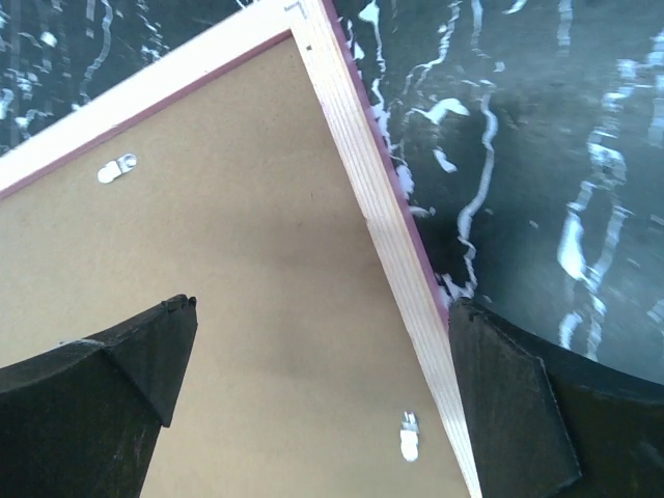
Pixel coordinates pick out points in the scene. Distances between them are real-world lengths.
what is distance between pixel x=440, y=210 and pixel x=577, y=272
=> Roughly 62 mm in a straight line.
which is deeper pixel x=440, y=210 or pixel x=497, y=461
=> The farther one is pixel x=440, y=210.
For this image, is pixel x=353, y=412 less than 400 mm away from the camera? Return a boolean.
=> true
